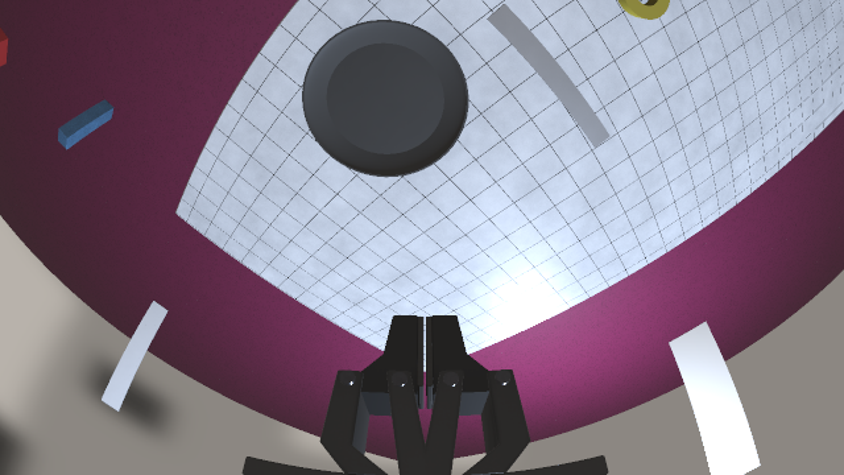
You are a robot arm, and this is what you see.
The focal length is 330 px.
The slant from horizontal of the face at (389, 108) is 0°.
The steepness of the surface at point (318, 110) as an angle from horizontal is 20°.
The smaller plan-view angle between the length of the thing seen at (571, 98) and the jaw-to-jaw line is 43°.
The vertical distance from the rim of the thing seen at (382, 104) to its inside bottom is 1.0cm.
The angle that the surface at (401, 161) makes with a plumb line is 70°.
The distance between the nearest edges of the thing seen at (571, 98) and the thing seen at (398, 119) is 5.2cm.
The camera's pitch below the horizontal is 50°.
